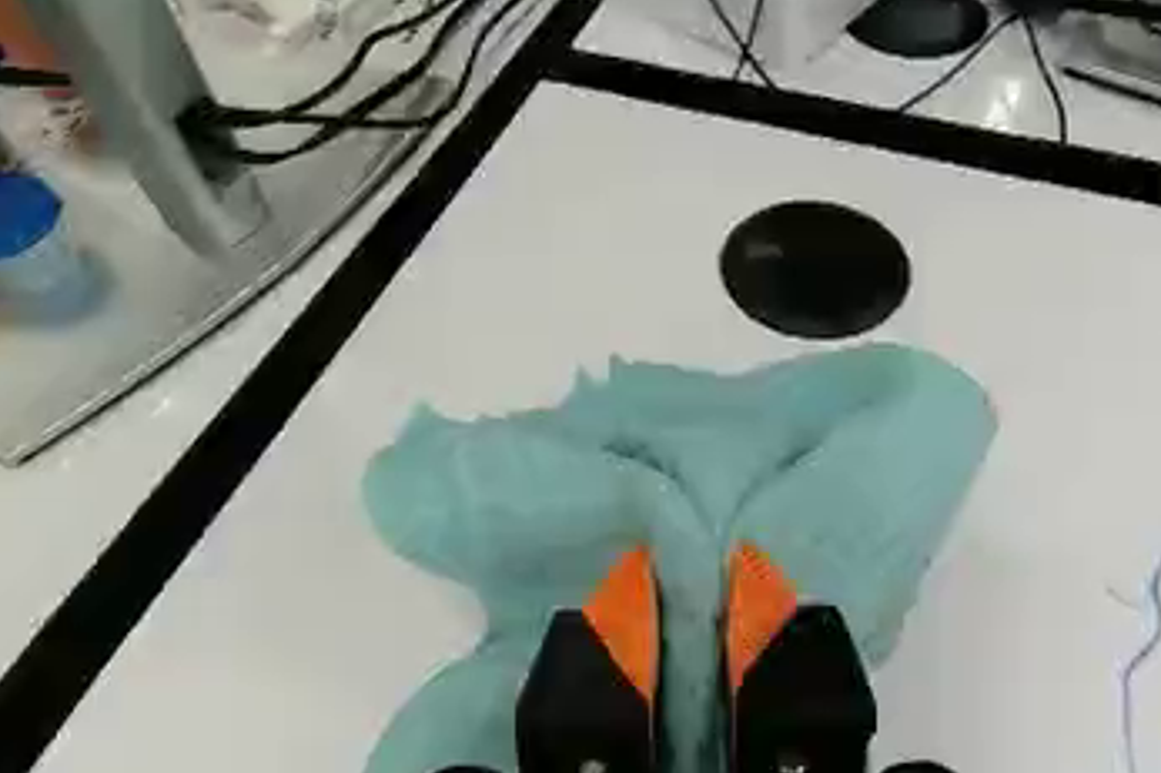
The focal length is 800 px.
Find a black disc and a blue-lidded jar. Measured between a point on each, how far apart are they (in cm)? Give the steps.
Black disc: pixel (811, 269), depth ≈ 37.3 cm
Blue-lidded jar: pixel (5, 232), depth ≈ 40.4 cm
Gap in the image plane ≈ 40.9 cm
Depth gap = 40.4 - 37.3 = 3.1 cm
Total distance = sqrt(gap in the image plane^2 + depth gap^2) = sqrt(40.9^2 + 3.1^2) = 41.0 cm
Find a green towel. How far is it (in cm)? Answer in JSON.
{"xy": [848, 453], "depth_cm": 20.0}
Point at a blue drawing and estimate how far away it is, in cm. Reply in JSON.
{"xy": [1132, 767], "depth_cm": 25.5}
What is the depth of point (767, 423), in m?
0.21
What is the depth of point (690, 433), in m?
0.20
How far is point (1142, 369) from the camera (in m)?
0.34
